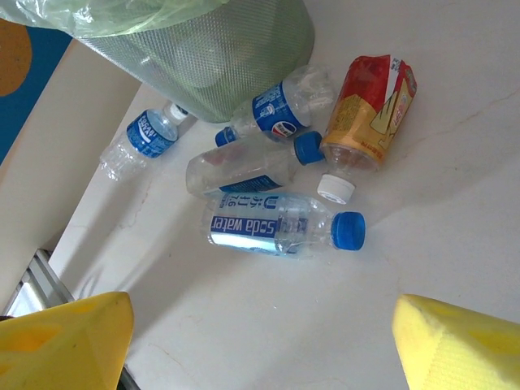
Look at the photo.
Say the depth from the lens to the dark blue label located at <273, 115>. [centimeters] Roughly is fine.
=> 34 cm
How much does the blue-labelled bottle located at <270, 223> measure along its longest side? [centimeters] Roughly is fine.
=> 16 cm
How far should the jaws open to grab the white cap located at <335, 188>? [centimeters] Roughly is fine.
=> 3 cm
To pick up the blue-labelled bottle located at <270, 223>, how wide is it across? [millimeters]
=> 55 mm
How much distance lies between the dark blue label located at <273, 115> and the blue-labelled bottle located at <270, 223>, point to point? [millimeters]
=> 123 mm
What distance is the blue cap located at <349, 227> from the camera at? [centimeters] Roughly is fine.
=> 26 cm
